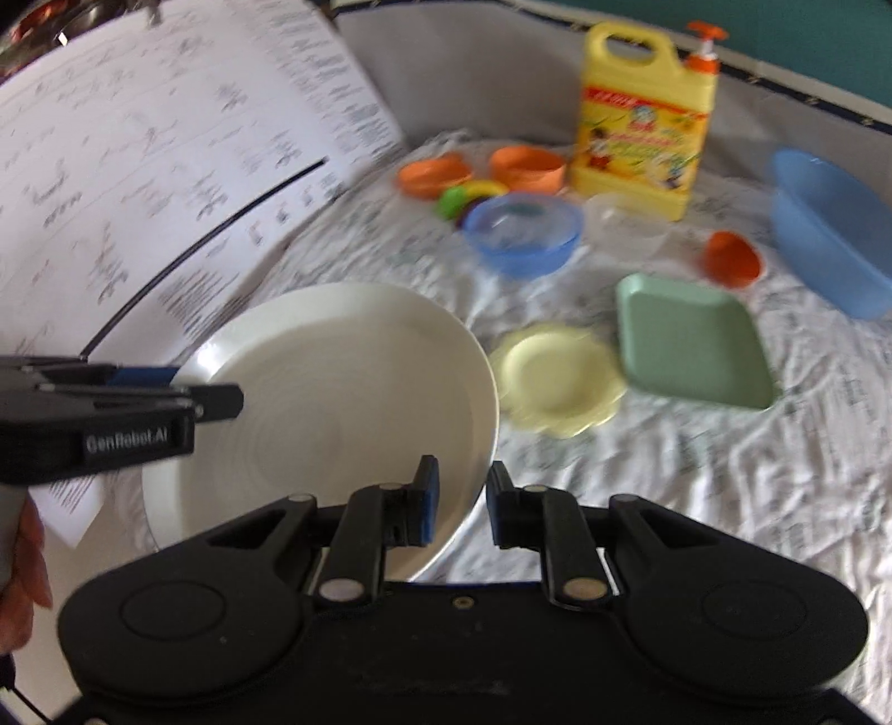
true width of the blue bowl seen at (524,235): 10 cm
the blue bowl seen at (524,235)/the small scalloped yellow plate seen at (558,378) closer to camera: the small scalloped yellow plate
closer: the square green plate seen at (689,341) or the small orange cup seen at (522,162): the square green plate
